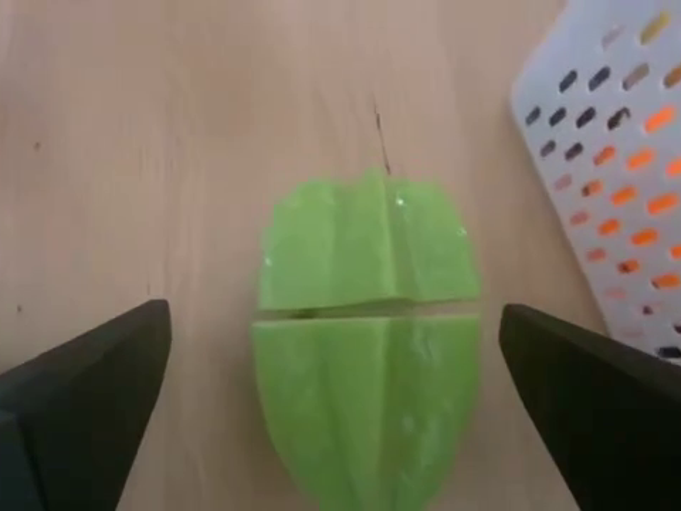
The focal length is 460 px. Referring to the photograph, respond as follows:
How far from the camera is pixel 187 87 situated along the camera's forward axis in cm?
13.9

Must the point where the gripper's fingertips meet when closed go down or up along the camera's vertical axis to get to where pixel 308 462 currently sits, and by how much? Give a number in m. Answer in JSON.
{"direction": "down", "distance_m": 0.025}

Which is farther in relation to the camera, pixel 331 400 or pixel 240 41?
pixel 240 41

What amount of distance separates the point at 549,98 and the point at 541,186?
30 millimetres

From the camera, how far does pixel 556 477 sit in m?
0.131

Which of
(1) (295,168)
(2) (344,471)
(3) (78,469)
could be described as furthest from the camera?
(1) (295,168)

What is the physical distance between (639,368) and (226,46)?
138 mm

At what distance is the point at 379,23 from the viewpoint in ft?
0.525

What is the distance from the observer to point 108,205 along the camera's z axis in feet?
0.409

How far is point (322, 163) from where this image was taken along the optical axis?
0.142m

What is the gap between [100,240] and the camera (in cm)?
12.2

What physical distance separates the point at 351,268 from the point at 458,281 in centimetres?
2.4

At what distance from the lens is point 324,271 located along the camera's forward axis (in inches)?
3.84

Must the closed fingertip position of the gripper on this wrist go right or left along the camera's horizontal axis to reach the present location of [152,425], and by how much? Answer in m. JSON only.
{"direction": "left", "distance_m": 0.047}

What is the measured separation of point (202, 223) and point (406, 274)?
64 millimetres

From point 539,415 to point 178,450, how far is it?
8.5cm

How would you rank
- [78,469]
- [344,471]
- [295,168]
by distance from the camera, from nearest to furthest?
[78,469]
[344,471]
[295,168]

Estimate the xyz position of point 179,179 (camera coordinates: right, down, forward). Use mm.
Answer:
(-47, -22, 131)

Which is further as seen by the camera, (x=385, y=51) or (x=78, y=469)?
(x=385, y=51)

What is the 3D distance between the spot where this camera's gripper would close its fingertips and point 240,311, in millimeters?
31

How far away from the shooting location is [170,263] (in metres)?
0.124

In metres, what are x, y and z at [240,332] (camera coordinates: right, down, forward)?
(-0.027, 0.021, 0.123)

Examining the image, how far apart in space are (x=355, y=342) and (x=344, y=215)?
27 millimetres

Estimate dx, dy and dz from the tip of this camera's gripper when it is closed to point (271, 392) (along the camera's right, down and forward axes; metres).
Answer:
(-0.014, 0.012, -0.012)

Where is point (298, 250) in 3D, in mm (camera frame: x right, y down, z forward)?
(-9, -1, 99)

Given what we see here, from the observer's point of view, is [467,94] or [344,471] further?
[467,94]

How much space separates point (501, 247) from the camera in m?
0.147
